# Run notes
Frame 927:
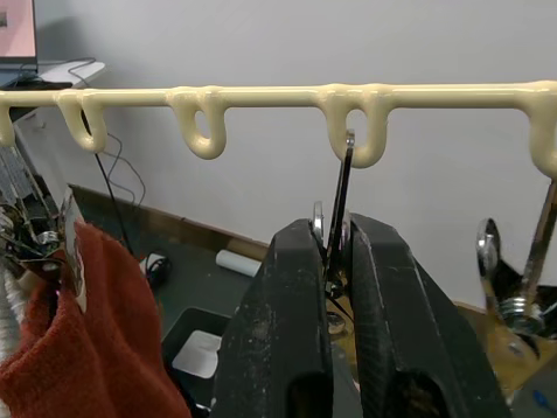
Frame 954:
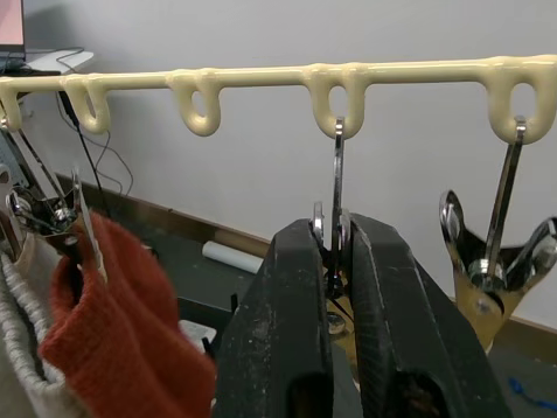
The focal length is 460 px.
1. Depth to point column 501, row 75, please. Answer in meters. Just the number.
0.097
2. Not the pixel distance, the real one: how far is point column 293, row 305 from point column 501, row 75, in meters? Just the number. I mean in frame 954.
0.070
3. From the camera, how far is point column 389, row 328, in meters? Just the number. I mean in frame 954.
0.066
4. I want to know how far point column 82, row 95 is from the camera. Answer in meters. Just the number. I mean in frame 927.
0.136
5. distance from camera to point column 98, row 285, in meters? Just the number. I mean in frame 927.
0.190
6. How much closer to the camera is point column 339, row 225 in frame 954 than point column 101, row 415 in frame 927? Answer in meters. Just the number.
0.068
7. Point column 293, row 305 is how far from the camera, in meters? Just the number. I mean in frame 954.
0.070
